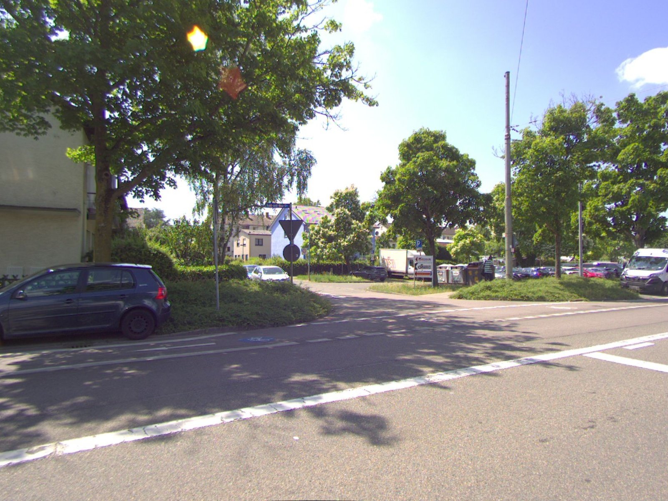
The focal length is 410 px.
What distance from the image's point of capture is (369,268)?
132 ft

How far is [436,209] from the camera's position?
30517 millimetres

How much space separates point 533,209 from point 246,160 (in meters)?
14.4

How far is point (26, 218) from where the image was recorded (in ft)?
49.2

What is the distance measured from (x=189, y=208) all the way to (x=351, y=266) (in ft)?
101

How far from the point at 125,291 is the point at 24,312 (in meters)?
1.69

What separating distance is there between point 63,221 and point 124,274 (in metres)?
8.66

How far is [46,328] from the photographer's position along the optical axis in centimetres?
739

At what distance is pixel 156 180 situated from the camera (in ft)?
43.9

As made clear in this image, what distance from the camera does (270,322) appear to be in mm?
10310

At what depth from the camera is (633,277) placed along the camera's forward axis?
23439 mm

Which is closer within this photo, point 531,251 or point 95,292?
point 95,292

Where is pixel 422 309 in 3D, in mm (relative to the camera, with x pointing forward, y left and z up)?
(12725, -2701, -1738)

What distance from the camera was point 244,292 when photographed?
11467mm

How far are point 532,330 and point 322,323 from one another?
457 centimetres

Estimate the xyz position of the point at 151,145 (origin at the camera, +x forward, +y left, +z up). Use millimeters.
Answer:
(9808, 4430, 2433)

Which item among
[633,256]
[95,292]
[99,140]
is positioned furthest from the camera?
[633,256]

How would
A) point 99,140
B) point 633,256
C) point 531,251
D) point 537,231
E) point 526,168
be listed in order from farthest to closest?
point 531,251, point 537,231, point 633,256, point 526,168, point 99,140

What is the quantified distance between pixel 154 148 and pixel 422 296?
41.6 feet

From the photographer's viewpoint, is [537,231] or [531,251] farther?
[531,251]

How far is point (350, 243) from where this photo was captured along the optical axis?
1603 inches

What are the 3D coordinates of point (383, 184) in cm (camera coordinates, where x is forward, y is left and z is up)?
(2713, -326, 413)

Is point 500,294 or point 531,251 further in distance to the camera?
point 531,251
